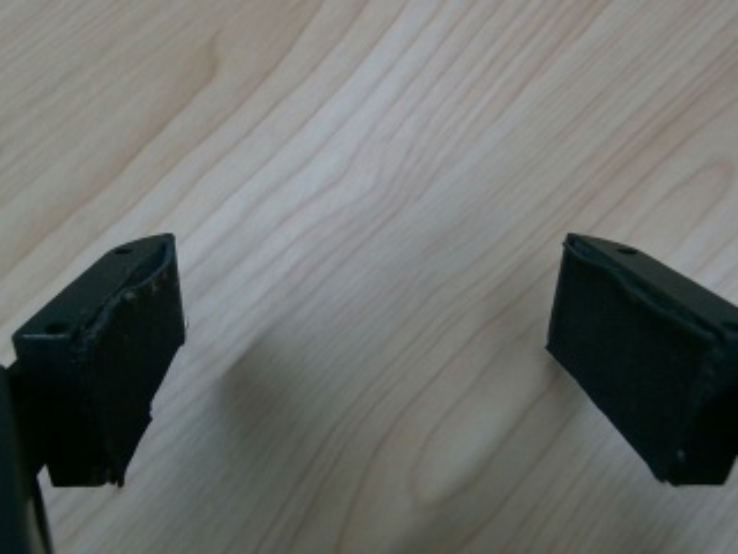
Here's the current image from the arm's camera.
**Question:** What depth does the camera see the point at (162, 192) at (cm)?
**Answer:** Its depth is about 13.0 centimeters.

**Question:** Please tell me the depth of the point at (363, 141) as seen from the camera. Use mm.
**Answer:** Roughly 132 millimeters.

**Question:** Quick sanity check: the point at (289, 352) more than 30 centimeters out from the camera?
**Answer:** nope

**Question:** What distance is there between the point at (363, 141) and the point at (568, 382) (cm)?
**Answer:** It's about 7.6 centimeters.

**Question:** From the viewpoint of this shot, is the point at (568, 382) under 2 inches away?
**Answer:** nope

